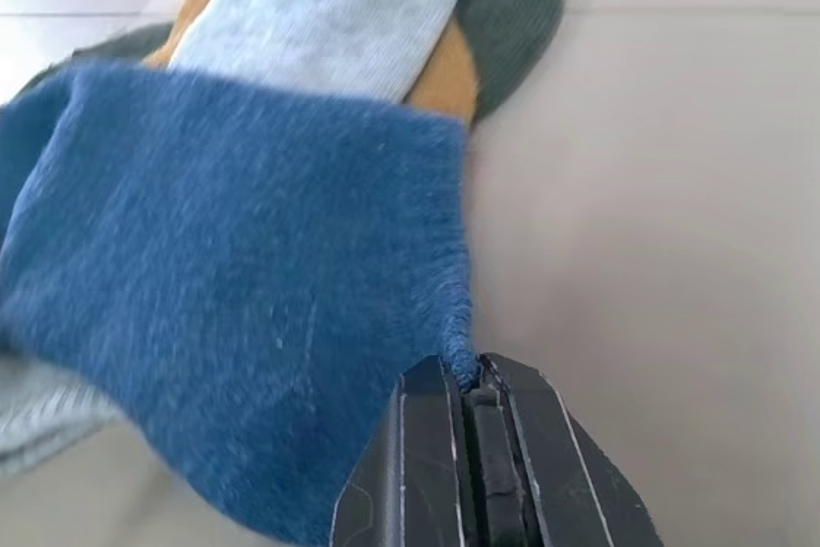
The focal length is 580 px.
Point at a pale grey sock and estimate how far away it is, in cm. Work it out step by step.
Location: (328, 28)
Edge pixels: (186, 32), (440, 32)
Size in pixels = 440 − 186 = 254 px
Actual size ≈ 6.9 cm
Depth = focal length × actual size / size in pixels = 580 × 6.9 / 254 = 15.8 cm
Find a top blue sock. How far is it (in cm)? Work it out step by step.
Location: (237, 255)
Edge pixels: (194, 486), (256, 88)
Size in pixels = √((256 − 194)² + (486 − 88)²) = 403 px
Actual size ≈ 8.5 cm
Depth = focal length × actual size / size in pixels = 580 × 8.5 / 403 = 12.2 cm
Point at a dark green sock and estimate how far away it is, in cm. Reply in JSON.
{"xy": [509, 8], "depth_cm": 16.0}
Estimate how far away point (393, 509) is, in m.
0.06
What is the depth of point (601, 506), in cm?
6.1
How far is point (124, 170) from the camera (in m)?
0.13
